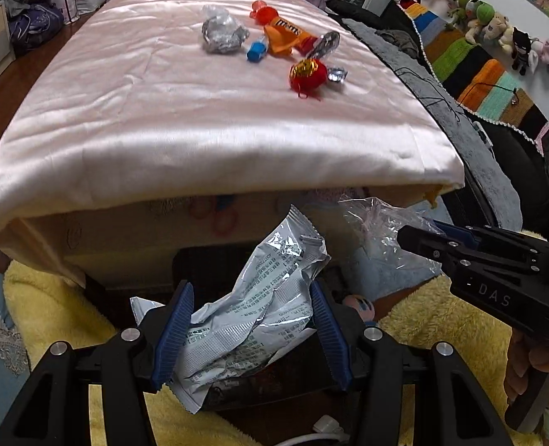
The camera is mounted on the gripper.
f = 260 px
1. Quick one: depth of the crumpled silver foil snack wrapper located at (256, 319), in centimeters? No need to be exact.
11 centimeters
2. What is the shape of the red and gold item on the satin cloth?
It is roughly round.
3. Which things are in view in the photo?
In view are black robotic grippers, silvery and clear wrappers, a table with a pale pink satin cloth, small colourful items on it, yellow fleecy material, a striped textile and plush toys.
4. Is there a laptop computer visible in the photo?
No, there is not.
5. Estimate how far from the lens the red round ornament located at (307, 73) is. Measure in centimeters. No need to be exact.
22 centimeters
